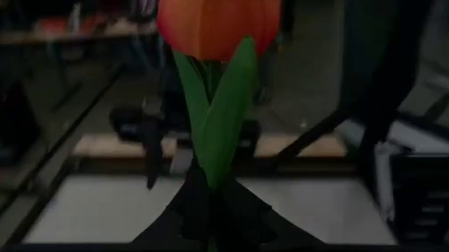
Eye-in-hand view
Give me the width of the leaf at (215, 147), please.
approximately 1.1 cm
please estimate depth for the leaf at (215, 147)
approximately 9.4 cm
How long is the leaf at (215, 147), measured along its longest visible side?
approximately 4.4 cm
Estimate the true distance between the leaf at (215, 147) and the orange-red tulip at (219, 6).
approximately 4.2 cm
At what distance from the camera does the orange-red tulip at (219, 6) appear?
approximately 8.3 cm
